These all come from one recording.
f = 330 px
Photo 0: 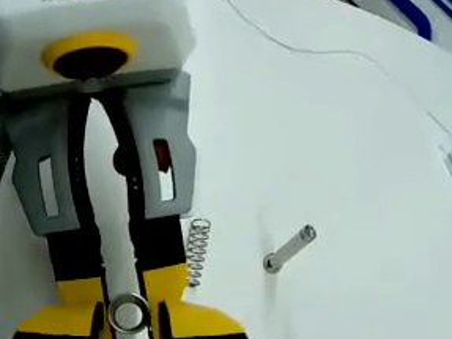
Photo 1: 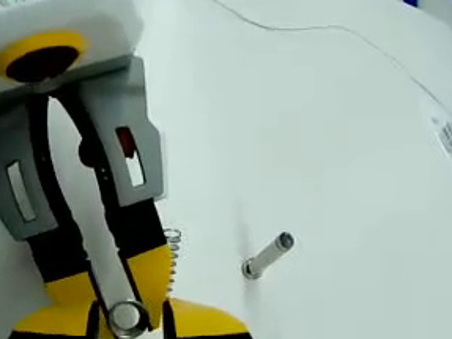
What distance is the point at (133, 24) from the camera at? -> 9.6 cm
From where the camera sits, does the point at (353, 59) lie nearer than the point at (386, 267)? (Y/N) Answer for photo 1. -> N
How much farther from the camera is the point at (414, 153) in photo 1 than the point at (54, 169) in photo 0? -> 26.6 cm
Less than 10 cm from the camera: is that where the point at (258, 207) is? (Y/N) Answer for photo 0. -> N
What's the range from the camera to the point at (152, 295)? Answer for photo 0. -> 13.9 cm
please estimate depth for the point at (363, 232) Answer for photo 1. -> 29.5 cm
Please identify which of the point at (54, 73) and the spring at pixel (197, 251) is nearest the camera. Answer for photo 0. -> the point at (54, 73)
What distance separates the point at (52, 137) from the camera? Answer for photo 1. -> 25.9 cm
